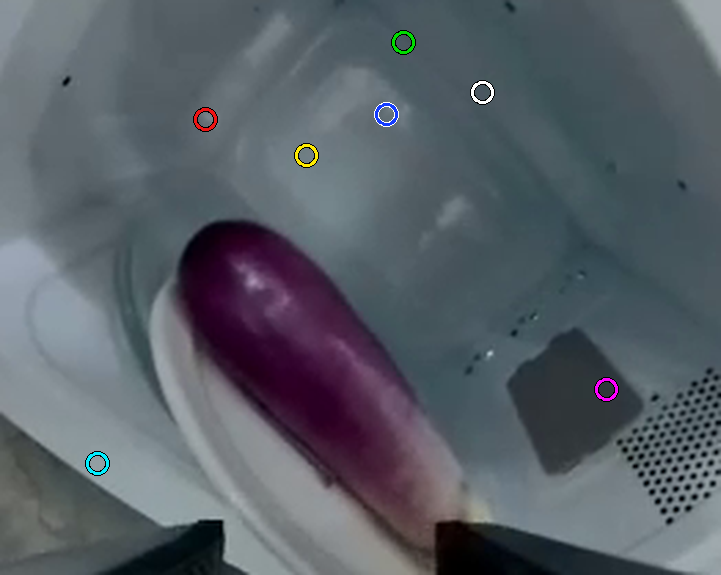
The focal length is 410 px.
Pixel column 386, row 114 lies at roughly 32.5 cm from the camera.
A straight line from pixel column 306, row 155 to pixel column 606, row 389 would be 27.9 cm long.
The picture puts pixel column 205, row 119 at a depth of 27.4 cm.
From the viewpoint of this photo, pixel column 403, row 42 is 28.9 cm away.
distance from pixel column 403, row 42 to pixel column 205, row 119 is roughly 15.4 cm
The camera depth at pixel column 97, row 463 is 10.7 cm.
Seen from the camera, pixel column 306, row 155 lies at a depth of 33.7 cm.
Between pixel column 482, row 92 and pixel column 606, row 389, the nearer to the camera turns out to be pixel column 606, row 389.
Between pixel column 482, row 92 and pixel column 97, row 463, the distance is 30.0 cm.
